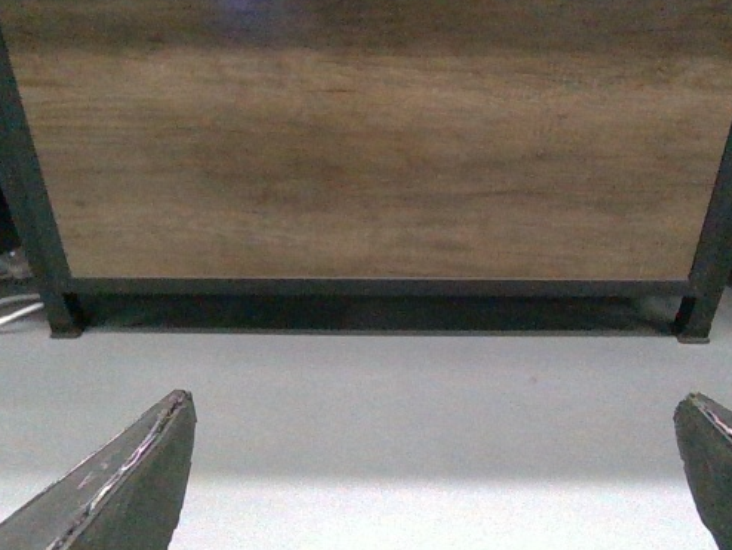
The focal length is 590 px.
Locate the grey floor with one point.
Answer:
(397, 408)

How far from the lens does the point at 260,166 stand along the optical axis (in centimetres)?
81.7

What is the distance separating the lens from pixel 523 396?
86.7 cm

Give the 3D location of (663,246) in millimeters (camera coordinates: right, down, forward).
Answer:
(439, -42, 856)

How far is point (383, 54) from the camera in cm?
73.1

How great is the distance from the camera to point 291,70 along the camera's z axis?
748mm

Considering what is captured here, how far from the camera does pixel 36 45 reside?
2.444 ft

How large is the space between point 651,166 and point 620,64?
0.494ft

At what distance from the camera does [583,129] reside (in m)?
0.770

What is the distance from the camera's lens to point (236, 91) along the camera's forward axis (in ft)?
2.508

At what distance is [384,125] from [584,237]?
33.7cm

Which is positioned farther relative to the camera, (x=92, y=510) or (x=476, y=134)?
(x=476, y=134)

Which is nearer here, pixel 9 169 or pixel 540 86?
pixel 540 86

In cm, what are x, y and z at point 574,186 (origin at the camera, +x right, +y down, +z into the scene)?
(28.9, -12.4, 81.2)

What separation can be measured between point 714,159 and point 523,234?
0.275 metres

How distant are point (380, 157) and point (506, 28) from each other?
22.4 cm

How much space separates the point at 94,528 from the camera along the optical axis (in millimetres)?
71

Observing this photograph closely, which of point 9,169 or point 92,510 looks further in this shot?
point 9,169
